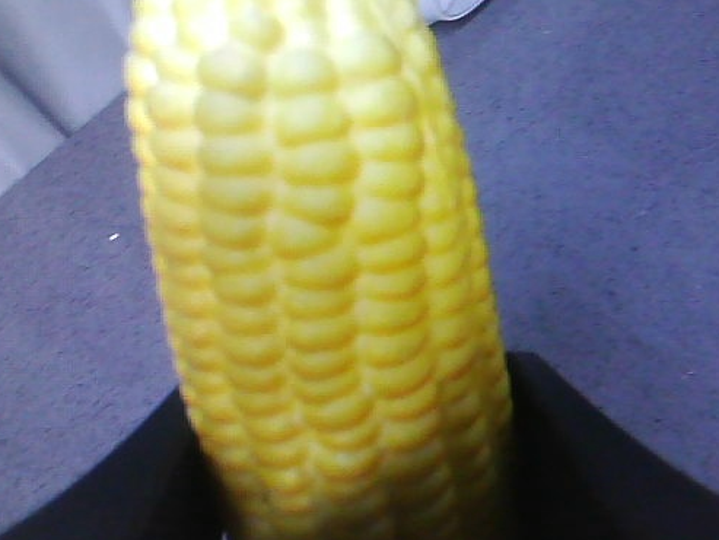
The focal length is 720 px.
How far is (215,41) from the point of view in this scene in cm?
7.6

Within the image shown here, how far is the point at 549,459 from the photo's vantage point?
0.093 metres

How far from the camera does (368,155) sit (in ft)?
0.259

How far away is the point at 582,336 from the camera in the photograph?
1.477ft

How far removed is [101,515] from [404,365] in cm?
3.7

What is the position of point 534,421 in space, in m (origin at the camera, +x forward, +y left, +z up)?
(0.098, -0.023, -0.020)

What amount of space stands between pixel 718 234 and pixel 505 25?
0.226 metres

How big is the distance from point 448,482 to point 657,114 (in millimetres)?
468

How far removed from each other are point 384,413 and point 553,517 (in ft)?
0.084

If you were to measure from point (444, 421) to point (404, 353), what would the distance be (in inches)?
0.46

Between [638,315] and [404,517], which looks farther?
[638,315]

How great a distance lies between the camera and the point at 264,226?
80 mm

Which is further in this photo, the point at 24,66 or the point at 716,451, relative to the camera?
the point at 24,66

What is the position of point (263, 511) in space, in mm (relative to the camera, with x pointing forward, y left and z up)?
(96, 12, -31)

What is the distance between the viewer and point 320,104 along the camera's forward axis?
7.7 cm

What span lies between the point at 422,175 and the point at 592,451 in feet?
0.125

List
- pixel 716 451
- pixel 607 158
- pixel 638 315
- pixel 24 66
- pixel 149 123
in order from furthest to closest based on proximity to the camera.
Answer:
pixel 24 66
pixel 607 158
pixel 638 315
pixel 716 451
pixel 149 123

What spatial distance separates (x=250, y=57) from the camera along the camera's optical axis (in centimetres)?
7.5

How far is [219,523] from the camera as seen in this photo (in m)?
0.104

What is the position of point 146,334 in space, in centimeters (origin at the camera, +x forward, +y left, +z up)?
(51.8, 15.2, -4.6)

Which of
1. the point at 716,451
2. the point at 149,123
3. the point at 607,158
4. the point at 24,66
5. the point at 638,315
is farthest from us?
the point at 24,66

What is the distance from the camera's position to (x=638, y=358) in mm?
438

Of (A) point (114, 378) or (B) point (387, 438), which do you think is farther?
(A) point (114, 378)
